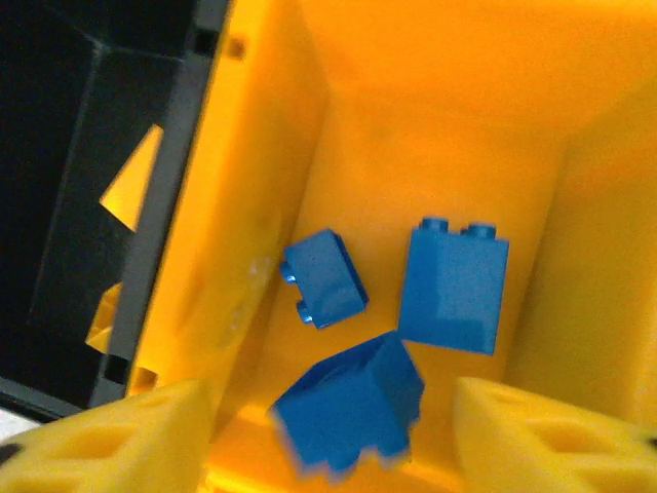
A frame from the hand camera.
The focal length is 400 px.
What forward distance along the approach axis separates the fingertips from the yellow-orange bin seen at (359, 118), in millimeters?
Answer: About 112 mm, forward only.
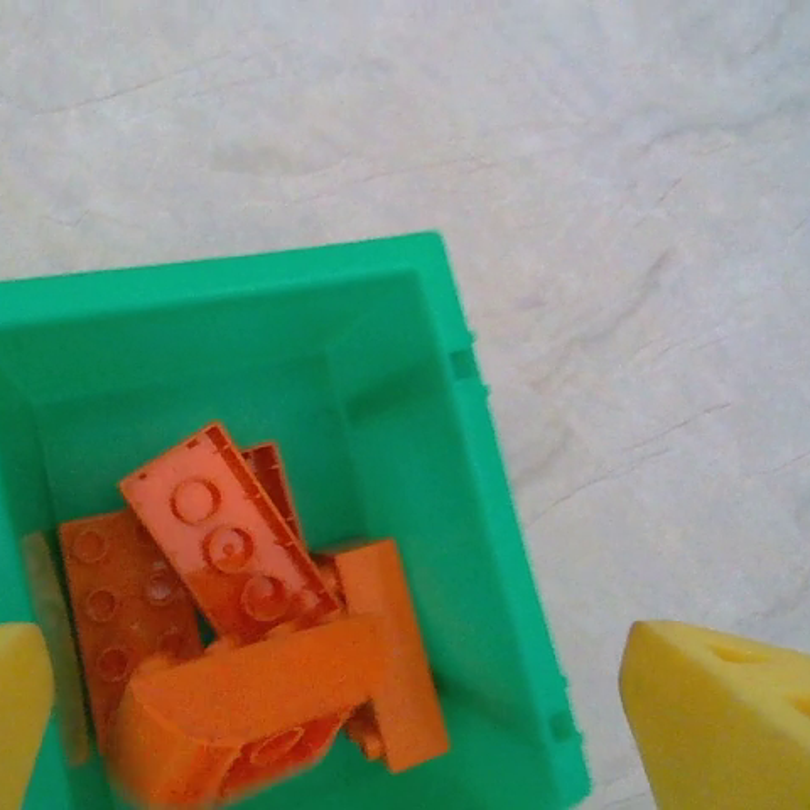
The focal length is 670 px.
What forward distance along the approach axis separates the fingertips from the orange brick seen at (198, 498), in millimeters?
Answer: About 80 mm, forward only.
